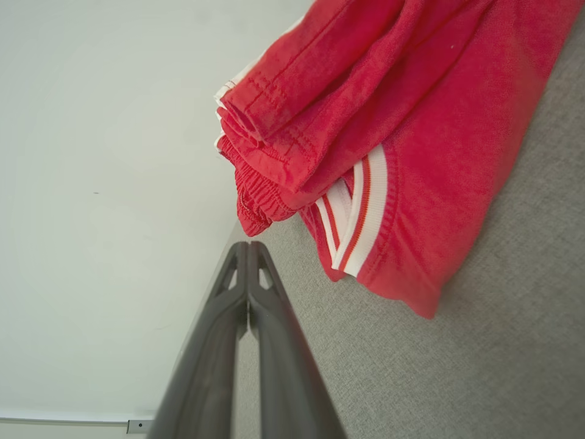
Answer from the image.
Measure the straight-line distance from the garment @ (393,122) to the point at (457,416).
131 millimeters
Measure the straight-line distance from the point at (241,296) to the point at (488,17).
147 millimeters
Measure the straight-line distance from the point at (324,350) to the point at (405,258).
94 millimeters
Measure the straight-line distance from the point at (91,88) to the point at (21,285).
500 millimeters
